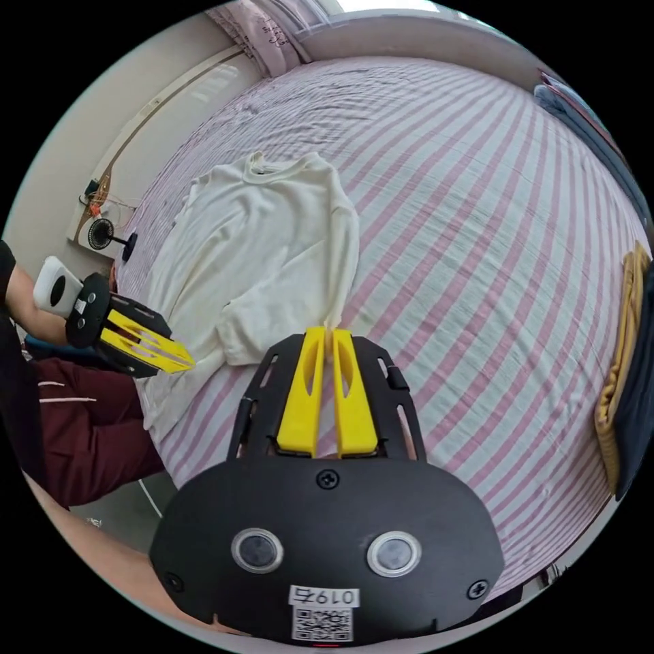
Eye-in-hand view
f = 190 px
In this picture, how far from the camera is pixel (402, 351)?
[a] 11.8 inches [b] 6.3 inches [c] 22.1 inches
[b] 6.3 inches
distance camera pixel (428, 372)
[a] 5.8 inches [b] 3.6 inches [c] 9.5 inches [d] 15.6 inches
[a] 5.8 inches
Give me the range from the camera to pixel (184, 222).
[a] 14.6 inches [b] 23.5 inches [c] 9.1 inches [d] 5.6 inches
[a] 14.6 inches
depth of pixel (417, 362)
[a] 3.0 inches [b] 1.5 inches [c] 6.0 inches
[c] 6.0 inches
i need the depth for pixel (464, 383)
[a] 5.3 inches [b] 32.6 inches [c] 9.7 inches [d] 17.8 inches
[a] 5.3 inches
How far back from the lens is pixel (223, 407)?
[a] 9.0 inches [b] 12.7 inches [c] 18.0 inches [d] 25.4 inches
[a] 9.0 inches
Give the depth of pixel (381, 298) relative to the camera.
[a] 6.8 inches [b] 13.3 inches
[a] 6.8 inches
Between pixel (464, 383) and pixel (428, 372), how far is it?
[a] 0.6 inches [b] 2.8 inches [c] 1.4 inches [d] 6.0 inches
[c] 1.4 inches
